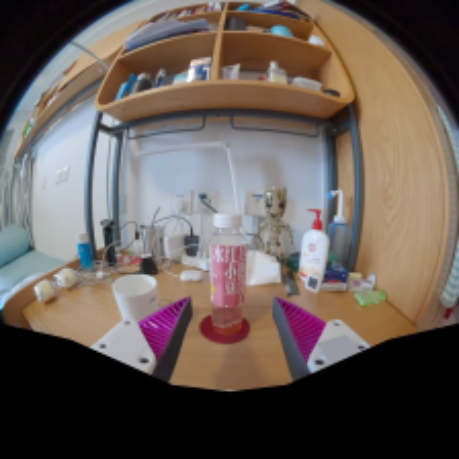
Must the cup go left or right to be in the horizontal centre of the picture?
right
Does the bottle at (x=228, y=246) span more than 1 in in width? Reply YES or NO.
YES
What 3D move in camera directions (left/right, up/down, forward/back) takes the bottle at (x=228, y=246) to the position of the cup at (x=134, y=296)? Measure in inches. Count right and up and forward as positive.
-5.0, -2.7, -0.8
